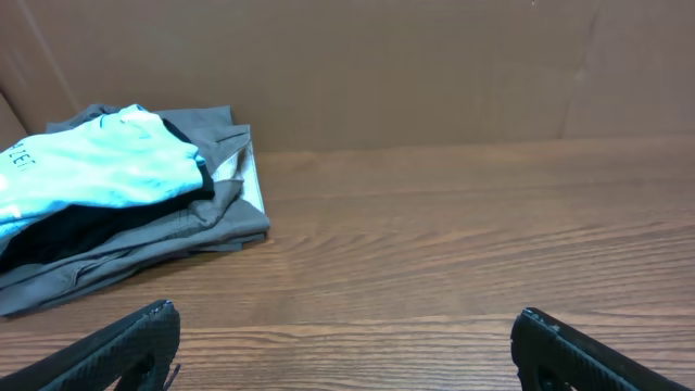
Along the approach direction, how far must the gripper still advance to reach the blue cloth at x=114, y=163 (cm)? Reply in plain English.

Looks like 26.9 cm.

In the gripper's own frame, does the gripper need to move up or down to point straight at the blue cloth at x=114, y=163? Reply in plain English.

It's down.

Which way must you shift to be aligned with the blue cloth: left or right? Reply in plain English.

Left, judging by the image.

